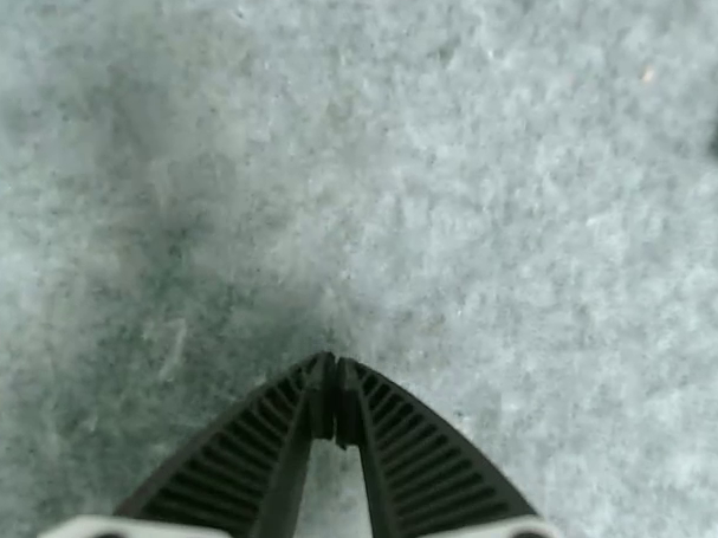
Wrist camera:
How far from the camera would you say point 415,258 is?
Approximately 13.9 centimetres.
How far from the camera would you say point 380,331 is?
Approximately 13.7 centimetres.
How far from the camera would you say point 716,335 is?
Approximately 13.1 centimetres.
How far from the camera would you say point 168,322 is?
Approximately 14.2 centimetres.
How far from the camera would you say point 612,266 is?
Approximately 13.5 centimetres.
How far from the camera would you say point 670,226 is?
Approximately 13.6 centimetres.
